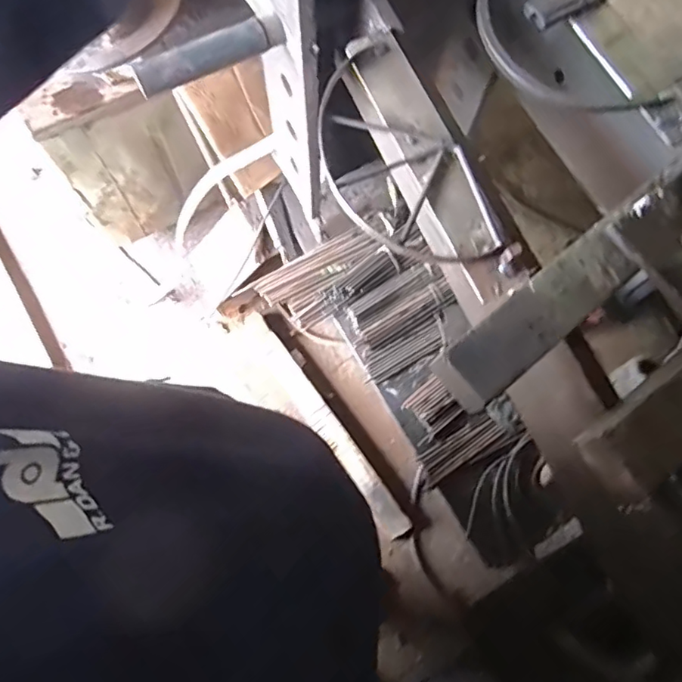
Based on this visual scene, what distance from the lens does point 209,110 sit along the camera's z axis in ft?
3.31

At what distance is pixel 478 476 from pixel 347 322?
13.55 inches

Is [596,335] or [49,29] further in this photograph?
[596,335]

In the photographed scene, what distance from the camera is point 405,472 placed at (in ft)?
4.43

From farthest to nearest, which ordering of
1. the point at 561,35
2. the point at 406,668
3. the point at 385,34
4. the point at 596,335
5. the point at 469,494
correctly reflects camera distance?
the point at 596,335, the point at 406,668, the point at 469,494, the point at 561,35, the point at 385,34

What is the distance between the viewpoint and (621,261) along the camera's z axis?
417mm

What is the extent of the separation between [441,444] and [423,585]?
18.93 inches

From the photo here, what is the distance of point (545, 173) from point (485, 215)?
1.21 metres

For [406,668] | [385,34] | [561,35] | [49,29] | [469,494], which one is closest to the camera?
[49,29]

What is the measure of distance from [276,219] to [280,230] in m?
0.03

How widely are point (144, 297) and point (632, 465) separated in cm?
128.5

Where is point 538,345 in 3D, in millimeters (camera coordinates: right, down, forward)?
(144, 3, 406)

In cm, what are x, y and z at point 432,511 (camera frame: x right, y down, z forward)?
(21.5, 39.7, 135.2)

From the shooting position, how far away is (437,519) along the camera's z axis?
1.34 meters

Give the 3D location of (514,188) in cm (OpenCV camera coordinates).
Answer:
(48.1, -42.4, 151.7)

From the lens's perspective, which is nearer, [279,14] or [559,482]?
[279,14]

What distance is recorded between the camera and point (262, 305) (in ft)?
4.71

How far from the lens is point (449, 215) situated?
480 millimetres

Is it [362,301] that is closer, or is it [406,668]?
[362,301]

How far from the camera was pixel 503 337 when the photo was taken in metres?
0.41

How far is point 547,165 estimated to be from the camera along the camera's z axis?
1521 millimetres

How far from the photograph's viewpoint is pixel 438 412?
3.259 ft

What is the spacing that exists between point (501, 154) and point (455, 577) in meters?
1.11
